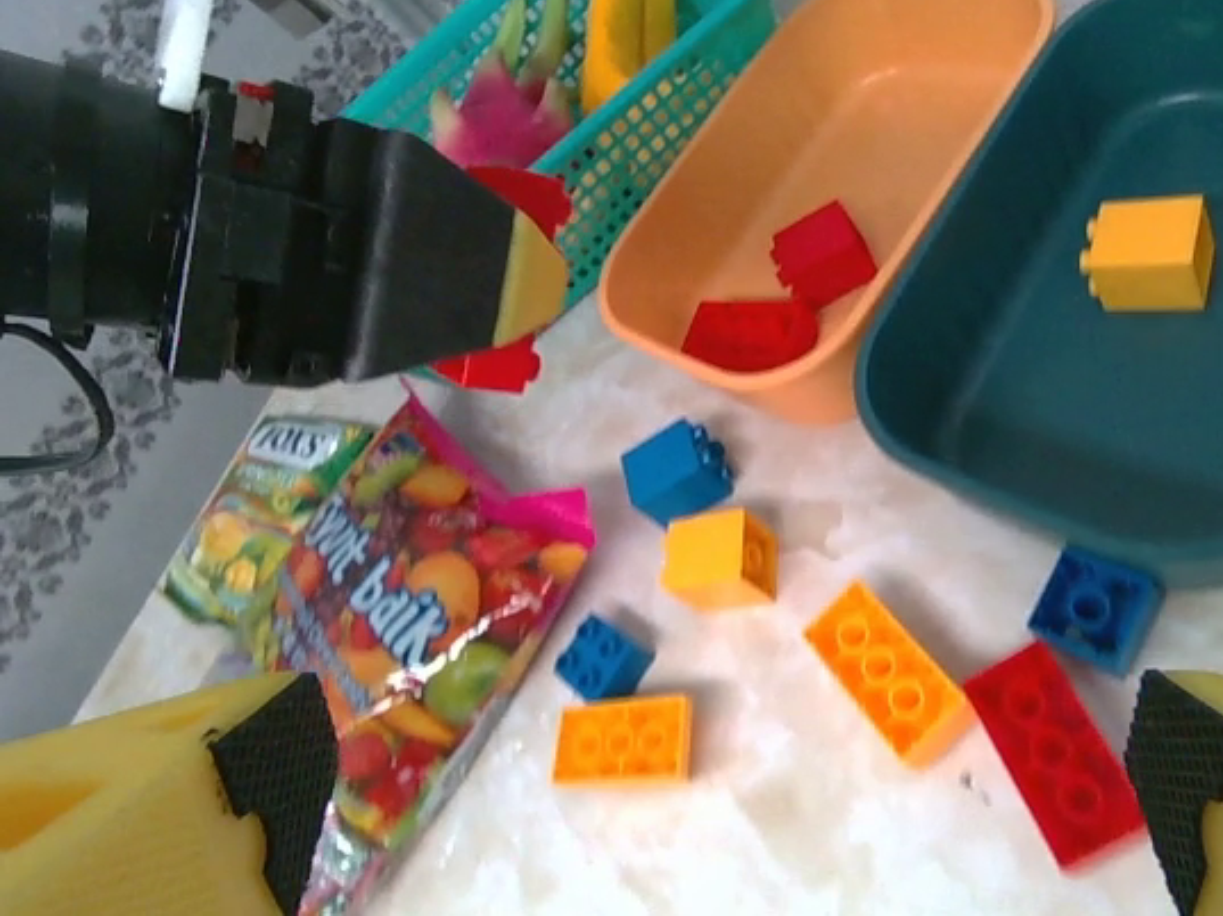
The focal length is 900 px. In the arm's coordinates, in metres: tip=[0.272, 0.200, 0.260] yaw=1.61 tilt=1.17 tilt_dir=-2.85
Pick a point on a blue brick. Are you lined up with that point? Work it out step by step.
Blue brick: pixel (1096, 609)
Where the gripper would land if lowered vertically: below the image
Error right in the image: about 0.009 m
Error up in the image: about 0.092 m
Image right, in the arm's axes = (cos(yaw), sin(yaw)) = (cos(1.61), sin(1.61)) = (-0.039, 0.999)
Image up, in the arm's axes = (-sin(yaw), cos(yaw)) = (-0.999, -0.039)
Move = error right * image right + error up * image up = 0.009 * (-0.039, 0.999) + 0.092 * (-0.999, -0.039) = (-0.092, 0.005) m
Goal = tip + move = (0.272, 0.200) + (-0.092, 0.005) = (0.180, 0.205) m
Distance to move = sqrt((-0.092)^2 + 0.005^2) = 0.092 m
Lined up (within 0.02 m)? 0.092 >= 0.02, so no
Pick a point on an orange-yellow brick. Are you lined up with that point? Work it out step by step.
Orange-yellow brick: pixel (620, 743)
Where the gripper would land if lowered vertically: below the image
Error right in the image: about -0.185 m
Error up in the image: about 0.074 m
Image right, in the arm's axes = (cos(yaw), sin(yaw)) = (cos(1.61), sin(1.61)) = (-0.039, 0.999)
Image up, in the arm's axes = (-sin(yaw), cos(yaw)) = (-0.999, -0.039)
Move = error right * image right + error up * image up = -0.185 * (-0.039, 0.999) + 0.074 * (-0.999, -0.039) = (-0.067, -0.188) m
Goal = tip + move = (0.272, 0.200) + (-0.067, -0.188) = (0.205, 0.012) m
Distance to move = sqrt((-0.067)^2 + (-0.188)^2) = 0.200 m
Lined up (within 0.02 m)? 0.200 >= 0.02, so no
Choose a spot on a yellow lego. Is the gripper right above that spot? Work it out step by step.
Yellow lego: pixel (918, 709)
Where the gripper would land if lowered vertically: below the image
Error right in the image: about -0.056 m
Error up in the image: about 0.067 m
Image right, in the arm's axes = (cos(yaw), sin(yaw)) = (cos(1.61), sin(1.61)) = (-0.039, 0.999)
Image up, in the arm's axes = (-sin(yaw), cos(yaw)) = (-0.999, -0.039)
Move = error right * image right + error up * image up = -0.056 * (-0.039, 0.999) + 0.067 * (-0.999, -0.039) = (-0.065, -0.059) m
Goal = tip + move = (0.272, 0.200) + (-0.065, -0.059) = (0.207, 0.141) m
Distance to move = sqrt((-0.065)^2 + (-0.059)^2) = 0.088 m
Lined up (within 0.02 m)? 0.088 >= 0.02, so no
